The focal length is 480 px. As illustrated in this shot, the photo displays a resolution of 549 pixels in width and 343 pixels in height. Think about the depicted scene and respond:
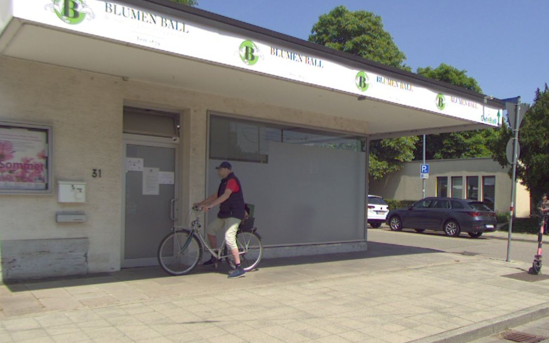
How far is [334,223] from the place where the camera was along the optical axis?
1078cm

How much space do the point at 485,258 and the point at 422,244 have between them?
111 inches

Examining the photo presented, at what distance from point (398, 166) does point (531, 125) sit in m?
11.2

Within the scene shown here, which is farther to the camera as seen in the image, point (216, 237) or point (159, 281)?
point (216, 237)

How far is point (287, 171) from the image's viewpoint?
10048mm

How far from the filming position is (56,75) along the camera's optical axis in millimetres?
7542

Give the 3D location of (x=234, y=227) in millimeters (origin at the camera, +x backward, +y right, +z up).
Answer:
(-7930, -647, -894)

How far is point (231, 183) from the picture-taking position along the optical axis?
7.95 meters

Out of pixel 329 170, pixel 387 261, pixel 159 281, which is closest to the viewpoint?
pixel 159 281

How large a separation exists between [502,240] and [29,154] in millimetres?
14552

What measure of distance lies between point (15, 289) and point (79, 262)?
1.14 metres

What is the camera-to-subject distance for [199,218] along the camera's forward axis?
813cm

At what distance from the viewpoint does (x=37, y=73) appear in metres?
7.38

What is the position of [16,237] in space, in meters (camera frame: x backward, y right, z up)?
(-7.14, -3.67, -0.91)

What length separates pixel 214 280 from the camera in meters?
7.35

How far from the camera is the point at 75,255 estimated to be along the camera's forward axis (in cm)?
754

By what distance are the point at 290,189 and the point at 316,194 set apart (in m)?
0.72

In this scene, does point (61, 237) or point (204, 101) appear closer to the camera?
point (61, 237)

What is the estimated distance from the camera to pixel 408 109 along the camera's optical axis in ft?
33.1

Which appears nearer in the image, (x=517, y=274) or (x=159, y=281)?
(x=159, y=281)

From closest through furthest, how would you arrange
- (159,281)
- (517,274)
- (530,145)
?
(159,281)
(517,274)
(530,145)

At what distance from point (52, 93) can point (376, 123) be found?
7.51 metres

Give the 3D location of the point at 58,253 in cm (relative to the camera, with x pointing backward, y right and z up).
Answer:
(-741, -321, -118)
